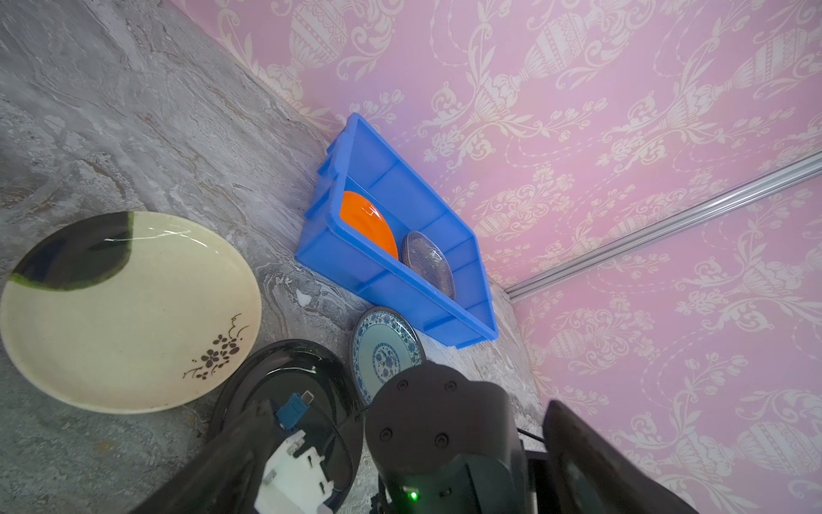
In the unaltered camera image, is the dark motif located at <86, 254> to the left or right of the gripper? Left.
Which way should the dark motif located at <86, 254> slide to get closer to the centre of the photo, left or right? Right.
